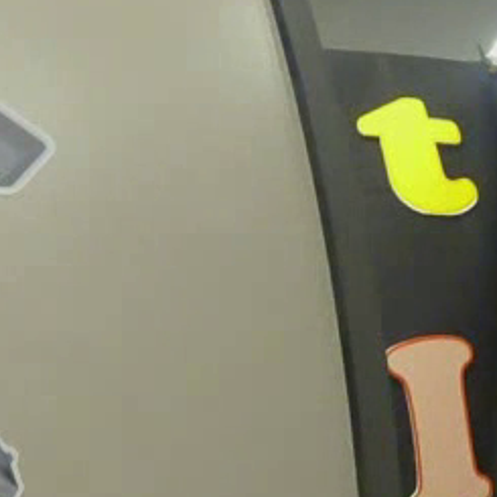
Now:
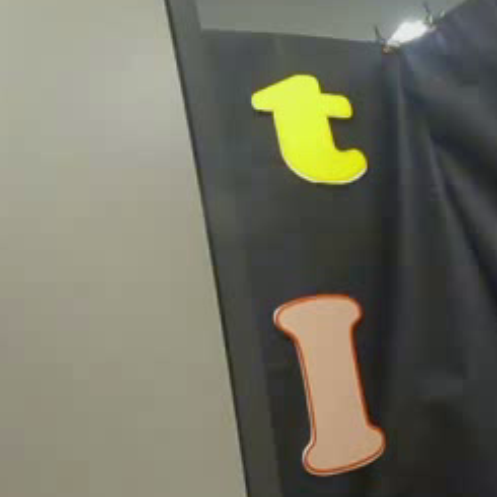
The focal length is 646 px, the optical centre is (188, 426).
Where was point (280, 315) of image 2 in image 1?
[390, 356]
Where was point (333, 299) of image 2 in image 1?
[444, 339]
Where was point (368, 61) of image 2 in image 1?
[475, 83]
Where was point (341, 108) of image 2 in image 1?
[450, 134]
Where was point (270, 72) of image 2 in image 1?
[376, 94]
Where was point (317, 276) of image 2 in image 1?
[427, 314]
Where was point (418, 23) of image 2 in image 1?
out of view
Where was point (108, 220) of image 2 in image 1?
[231, 298]
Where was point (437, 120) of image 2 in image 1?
out of view
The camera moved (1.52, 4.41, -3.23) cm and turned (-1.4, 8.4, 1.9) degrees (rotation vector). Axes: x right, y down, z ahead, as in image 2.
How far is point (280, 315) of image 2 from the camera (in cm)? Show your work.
In image 1: (390, 356)
Lens distortion: too large to triangulate
Depth by eye: about 99.5 cm
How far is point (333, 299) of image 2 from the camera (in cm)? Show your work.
In image 1: (444, 339)
Lens distortion: too large to triangulate
Depth by eye: about 103.2 cm
